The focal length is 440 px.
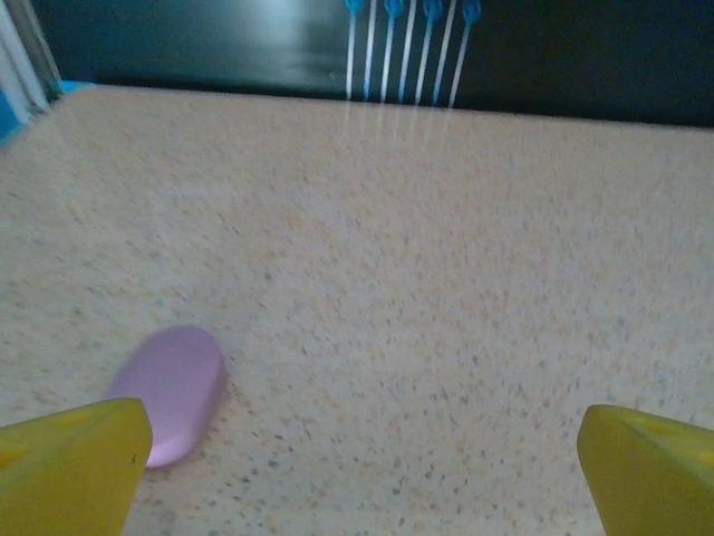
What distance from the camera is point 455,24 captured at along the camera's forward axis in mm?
414

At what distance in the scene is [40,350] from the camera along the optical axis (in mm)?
214

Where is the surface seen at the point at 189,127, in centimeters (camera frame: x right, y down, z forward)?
(-14.7, -12.2, 38.0)

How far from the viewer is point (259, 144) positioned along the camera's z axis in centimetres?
36.8

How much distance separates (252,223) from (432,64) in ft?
0.892

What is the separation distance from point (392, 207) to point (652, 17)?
336 mm

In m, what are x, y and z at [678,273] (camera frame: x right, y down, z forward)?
(0.218, 0.004, 0.291)

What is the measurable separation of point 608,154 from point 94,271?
1.418 ft

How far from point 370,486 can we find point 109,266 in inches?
7.64

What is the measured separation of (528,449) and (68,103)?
462 mm

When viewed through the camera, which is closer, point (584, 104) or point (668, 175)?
point (668, 175)

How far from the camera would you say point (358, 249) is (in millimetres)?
283

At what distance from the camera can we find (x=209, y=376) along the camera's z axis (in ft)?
0.641

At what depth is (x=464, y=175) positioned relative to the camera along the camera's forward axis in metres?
0.356

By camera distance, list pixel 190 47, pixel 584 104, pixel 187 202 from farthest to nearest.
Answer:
1. pixel 584 104
2. pixel 190 47
3. pixel 187 202

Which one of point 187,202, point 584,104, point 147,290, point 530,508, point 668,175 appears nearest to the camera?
point 530,508

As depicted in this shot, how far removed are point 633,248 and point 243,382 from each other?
27.7cm

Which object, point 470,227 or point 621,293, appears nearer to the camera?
point 621,293

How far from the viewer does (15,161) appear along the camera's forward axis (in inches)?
12.85

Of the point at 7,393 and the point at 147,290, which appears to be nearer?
the point at 7,393

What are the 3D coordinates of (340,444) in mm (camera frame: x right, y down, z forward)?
(-7, 78, 191)

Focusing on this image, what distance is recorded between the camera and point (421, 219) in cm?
31.1

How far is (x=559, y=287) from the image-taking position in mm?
272
